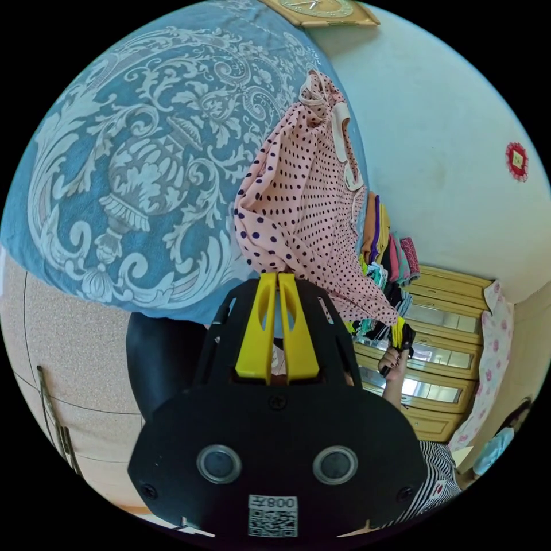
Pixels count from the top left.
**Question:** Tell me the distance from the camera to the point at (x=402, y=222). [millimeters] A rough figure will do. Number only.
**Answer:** 1469

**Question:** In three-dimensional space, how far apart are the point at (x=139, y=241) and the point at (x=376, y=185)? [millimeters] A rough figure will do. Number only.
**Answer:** 1750

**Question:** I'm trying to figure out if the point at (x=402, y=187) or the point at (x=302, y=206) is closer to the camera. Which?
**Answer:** point at (x=302, y=206)

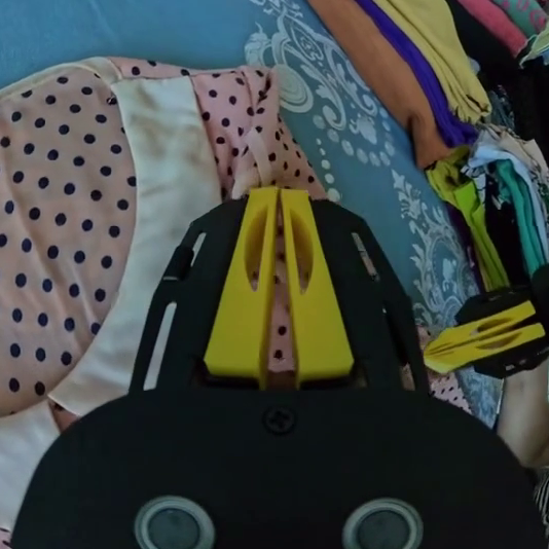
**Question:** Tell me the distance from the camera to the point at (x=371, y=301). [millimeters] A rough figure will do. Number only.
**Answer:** 80

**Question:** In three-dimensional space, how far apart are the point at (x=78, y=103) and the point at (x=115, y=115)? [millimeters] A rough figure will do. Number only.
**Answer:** 33

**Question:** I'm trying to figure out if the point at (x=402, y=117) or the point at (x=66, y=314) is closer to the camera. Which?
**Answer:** point at (x=66, y=314)

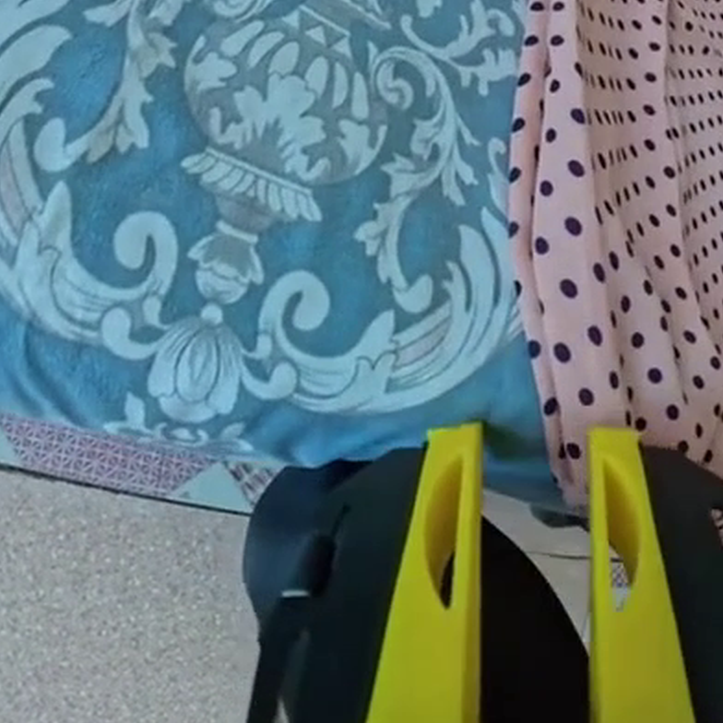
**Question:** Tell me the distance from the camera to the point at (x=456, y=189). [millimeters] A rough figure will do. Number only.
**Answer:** 274

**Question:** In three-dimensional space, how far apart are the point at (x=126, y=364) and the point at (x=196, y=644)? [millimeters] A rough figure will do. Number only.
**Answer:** 902

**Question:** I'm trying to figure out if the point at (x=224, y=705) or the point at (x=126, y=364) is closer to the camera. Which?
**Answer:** point at (x=126, y=364)

